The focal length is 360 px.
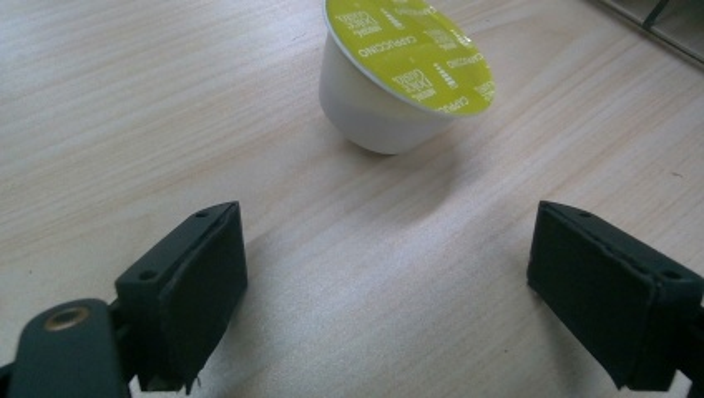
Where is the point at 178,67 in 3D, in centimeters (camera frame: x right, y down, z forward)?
(-6.8, -5.2, 14.1)

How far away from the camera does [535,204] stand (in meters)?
0.113

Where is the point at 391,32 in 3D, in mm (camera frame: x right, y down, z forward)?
(10, -44, 95)

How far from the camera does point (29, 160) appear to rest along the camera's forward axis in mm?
120

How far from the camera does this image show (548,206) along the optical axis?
0.083m

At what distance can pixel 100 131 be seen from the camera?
0.413ft

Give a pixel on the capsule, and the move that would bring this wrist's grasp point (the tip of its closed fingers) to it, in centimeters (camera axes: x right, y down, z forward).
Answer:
(399, 75), offset (0.2, -3.8, -2.4)

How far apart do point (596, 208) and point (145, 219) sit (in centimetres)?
14.0

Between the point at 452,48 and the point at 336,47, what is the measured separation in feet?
0.114

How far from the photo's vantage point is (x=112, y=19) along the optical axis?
155 millimetres

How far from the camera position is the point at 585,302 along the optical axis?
0.073 m

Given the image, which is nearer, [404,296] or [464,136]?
[404,296]

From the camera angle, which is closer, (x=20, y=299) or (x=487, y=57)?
(x=20, y=299)

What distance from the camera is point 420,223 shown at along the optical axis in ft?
0.360

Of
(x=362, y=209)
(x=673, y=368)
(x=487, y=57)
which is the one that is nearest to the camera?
(x=673, y=368)

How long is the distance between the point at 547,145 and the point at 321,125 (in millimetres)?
79

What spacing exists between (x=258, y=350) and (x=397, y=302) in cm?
3.9

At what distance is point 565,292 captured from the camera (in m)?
0.078
